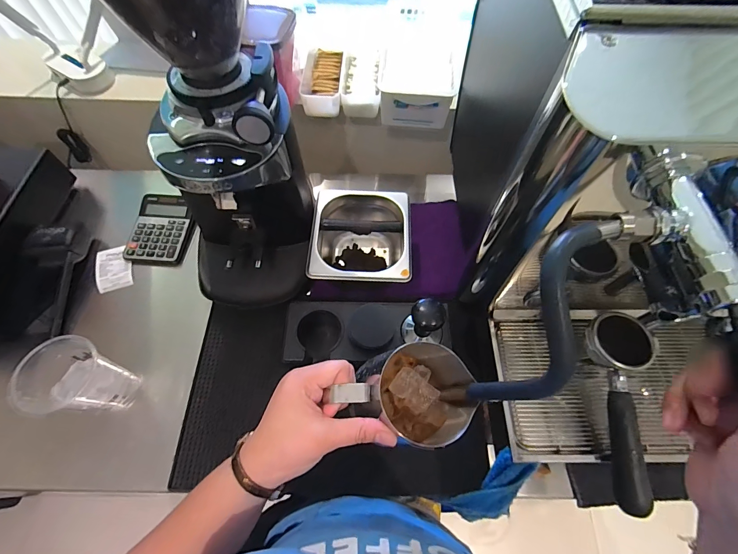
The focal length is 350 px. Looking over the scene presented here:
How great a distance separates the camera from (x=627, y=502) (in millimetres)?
371

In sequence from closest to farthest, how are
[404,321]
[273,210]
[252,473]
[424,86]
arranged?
[252,473]
[404,321]
[273,210]
[424,86]

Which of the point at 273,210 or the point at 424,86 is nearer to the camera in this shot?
the point at 273,210

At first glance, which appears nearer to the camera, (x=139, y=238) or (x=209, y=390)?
(x=209, y=390)

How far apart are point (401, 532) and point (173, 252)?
1.923ft

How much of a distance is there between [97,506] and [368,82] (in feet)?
5.026

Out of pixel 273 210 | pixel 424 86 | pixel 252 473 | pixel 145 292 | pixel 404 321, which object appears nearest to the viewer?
pixel 252 473

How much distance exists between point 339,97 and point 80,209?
23.66 inches

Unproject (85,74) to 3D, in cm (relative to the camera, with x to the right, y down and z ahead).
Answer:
(-57.2, -40.8, 69.6)

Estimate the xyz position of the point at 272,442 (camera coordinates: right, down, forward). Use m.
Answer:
(-0.074, 0.128, 0.267)

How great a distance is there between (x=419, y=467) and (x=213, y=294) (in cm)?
41.5

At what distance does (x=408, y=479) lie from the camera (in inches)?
19.35

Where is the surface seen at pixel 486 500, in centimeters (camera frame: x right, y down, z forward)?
(14.9, 28.3, 43.7)

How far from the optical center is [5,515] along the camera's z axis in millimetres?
1130

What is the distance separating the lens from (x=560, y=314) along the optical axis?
201mm

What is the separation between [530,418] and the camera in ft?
1.424

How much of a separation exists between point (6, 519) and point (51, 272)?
3.447ft

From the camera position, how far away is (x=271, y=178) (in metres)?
0.490

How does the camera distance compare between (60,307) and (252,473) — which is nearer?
(252,473)

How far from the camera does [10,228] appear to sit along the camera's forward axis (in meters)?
0.601

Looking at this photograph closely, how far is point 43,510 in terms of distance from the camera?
3.660 ft

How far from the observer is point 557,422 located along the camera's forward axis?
434 millimetres

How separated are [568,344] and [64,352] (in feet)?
1.941
